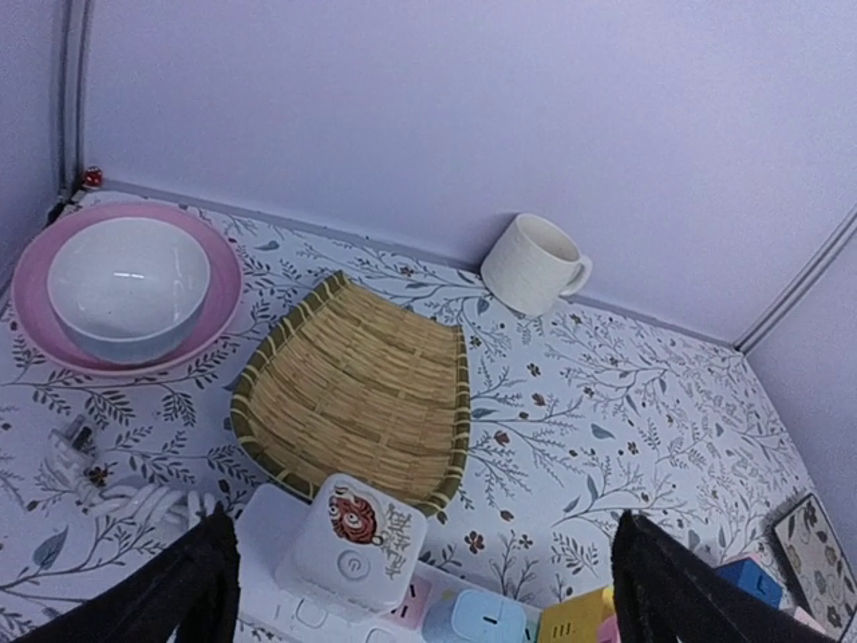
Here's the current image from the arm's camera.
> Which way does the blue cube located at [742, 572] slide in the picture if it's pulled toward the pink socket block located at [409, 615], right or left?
left
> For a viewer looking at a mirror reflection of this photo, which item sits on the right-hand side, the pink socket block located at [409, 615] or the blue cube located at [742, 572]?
the pink socket block
